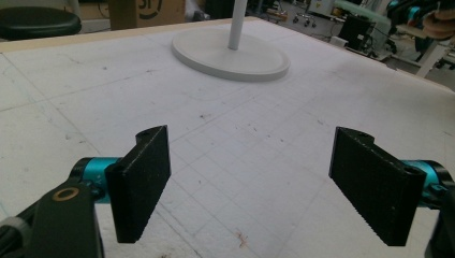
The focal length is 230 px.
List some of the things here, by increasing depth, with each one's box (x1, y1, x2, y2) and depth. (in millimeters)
- white round base stand: [173, 29, 290, 82]; 381 mm
- black stool: [0, 6, 82, 41]; 836 mm
- cardboard box: [107, 0, 186, 30]; 1540 mm
- cardboard box: [79, 2, 109, 20]; 2075 mm
- black computer tower: [338, 15, 375, 51]; 2638 mm
- office chair: [293, 0, 317, 28]; 3651 mm

